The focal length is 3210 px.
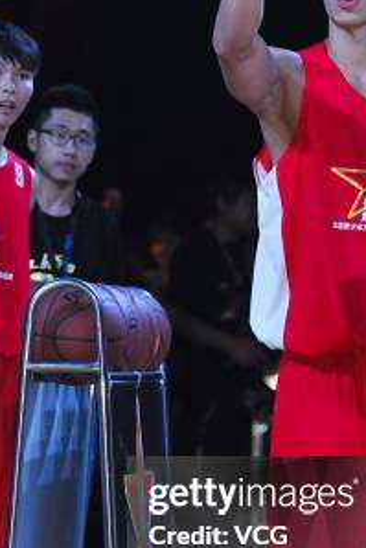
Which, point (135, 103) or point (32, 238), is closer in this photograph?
point (32, 238)

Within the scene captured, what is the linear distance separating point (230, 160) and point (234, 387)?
38.9 feet

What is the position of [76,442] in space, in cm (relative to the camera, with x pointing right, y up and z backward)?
(-32, -50, -954)

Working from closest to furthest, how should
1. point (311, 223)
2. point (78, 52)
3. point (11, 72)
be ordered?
point (311, 223) → point (11, 72) → point (78, 52)

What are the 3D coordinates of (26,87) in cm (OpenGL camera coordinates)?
(-45, 54, -935)

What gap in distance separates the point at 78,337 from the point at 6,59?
1.02 metres

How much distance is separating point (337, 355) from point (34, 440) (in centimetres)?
141

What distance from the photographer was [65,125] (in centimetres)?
1033

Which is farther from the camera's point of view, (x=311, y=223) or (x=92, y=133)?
(x=92, y=133)

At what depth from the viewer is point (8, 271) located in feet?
30.6

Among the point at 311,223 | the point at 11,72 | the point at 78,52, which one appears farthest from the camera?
the point at 78,52

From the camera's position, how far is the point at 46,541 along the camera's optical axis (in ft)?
30.4

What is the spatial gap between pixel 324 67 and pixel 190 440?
24.9ft

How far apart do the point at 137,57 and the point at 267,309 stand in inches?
737

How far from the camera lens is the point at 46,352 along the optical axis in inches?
342

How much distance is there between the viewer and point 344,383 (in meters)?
7.87

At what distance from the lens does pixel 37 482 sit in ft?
29.7

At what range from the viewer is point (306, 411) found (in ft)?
25.8

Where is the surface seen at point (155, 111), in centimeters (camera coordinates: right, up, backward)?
(-23, 135, -2668)

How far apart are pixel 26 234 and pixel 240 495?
6.35 metres

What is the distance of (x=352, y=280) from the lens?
25.6ft

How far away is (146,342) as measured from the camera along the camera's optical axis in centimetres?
908

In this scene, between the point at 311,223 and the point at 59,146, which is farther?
the point at 59,146
